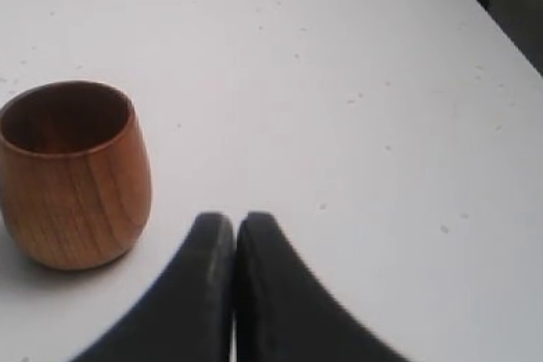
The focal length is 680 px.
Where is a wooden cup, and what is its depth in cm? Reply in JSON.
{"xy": [74, 179], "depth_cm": 31.0}
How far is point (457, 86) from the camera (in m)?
0.52
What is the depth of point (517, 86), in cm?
51.7
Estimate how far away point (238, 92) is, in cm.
50.5
